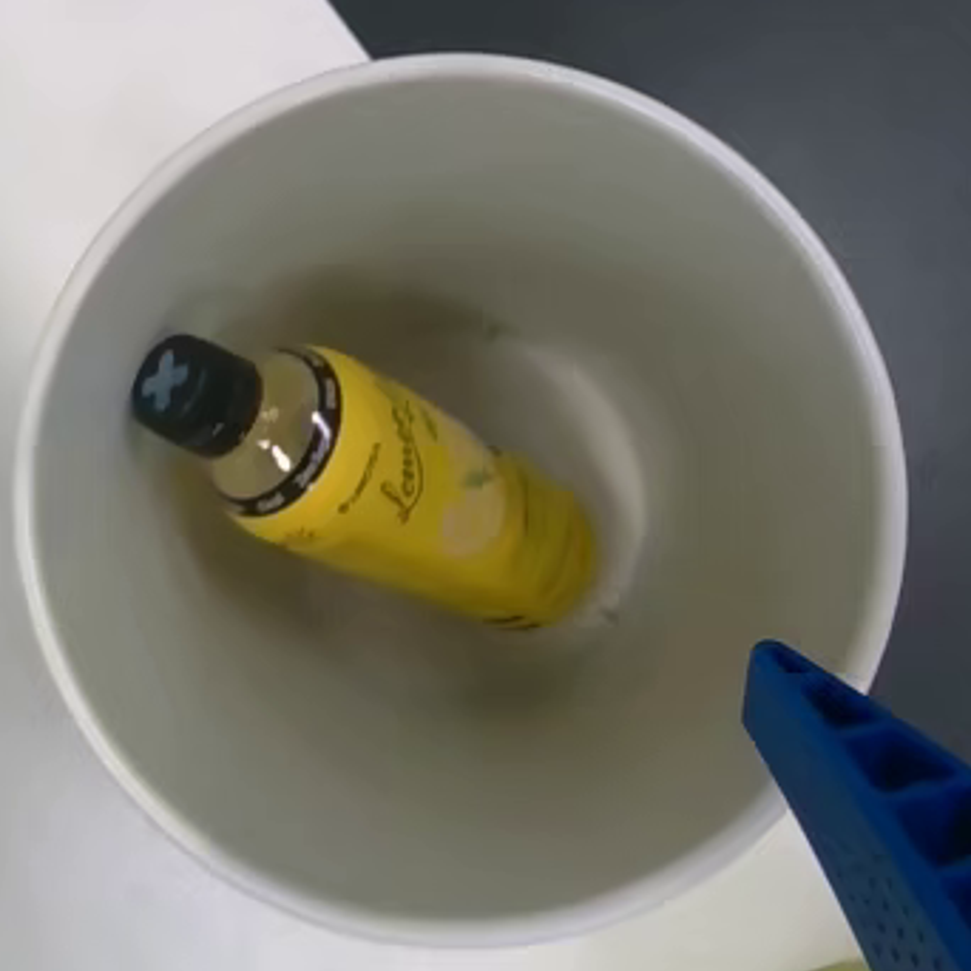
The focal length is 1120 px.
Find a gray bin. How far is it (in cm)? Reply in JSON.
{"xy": [66, 583], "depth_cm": 28.4}
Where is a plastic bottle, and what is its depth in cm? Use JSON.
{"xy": [373, 481], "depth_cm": 33.3}
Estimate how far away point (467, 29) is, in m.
1.324
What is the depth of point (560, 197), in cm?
33.1
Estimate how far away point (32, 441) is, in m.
0.279
